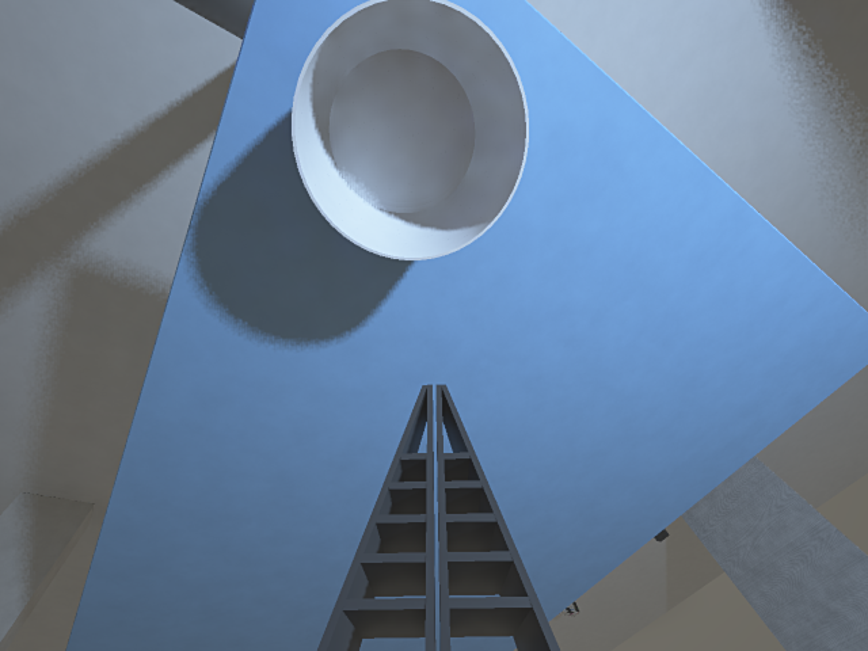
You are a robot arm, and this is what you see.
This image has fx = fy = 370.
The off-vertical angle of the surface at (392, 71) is 90°.
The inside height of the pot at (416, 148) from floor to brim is 0.109 meters.
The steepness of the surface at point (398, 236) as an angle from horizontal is 82°.
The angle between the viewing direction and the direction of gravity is 32°.
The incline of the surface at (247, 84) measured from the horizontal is 0°.
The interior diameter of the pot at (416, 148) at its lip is 0.197 meters.
